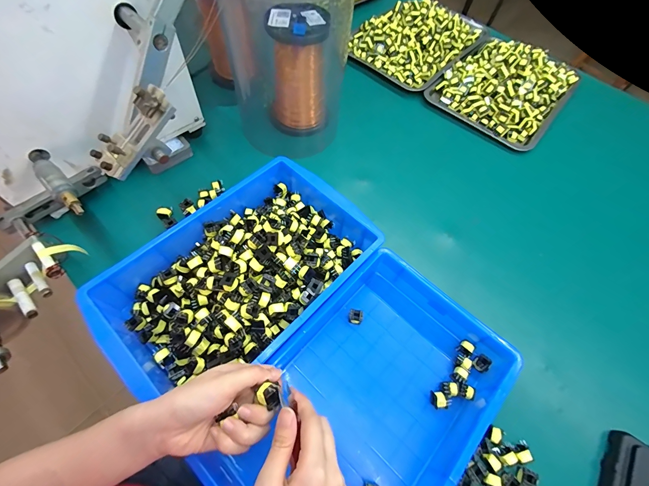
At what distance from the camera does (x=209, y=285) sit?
385mm

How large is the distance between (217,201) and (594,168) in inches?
31.59

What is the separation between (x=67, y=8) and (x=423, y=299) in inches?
24.16

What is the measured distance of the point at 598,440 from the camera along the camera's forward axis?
40.2cm

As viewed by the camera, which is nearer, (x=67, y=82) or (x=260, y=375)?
(x=260, y=375)

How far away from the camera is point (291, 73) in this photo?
22.72 inches

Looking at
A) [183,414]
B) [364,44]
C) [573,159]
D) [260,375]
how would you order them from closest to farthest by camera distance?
[183,414] → [260,375] → [573,159] → [364,44]

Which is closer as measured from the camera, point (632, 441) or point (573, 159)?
point (632, 441)

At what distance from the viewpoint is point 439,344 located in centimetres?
46.0

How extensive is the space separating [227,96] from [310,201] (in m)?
0.351

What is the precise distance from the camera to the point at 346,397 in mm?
412

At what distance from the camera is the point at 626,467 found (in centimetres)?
37.2

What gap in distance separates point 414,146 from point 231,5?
409mm

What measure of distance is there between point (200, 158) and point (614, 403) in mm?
833

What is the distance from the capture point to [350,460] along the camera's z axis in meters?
0.381

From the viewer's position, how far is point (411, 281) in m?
0.465

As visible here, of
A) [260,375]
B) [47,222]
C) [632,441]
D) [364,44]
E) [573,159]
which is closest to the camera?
[260,375]

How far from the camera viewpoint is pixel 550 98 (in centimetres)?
69.2

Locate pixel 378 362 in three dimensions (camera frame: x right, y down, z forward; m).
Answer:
(0.078, 0.172, 0.432)

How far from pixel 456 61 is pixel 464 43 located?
8.0cm

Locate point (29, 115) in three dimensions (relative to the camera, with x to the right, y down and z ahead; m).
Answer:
(-0.406, -0.176, 0.413)

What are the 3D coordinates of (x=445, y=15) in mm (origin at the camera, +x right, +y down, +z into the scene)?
(310, -582, 766)
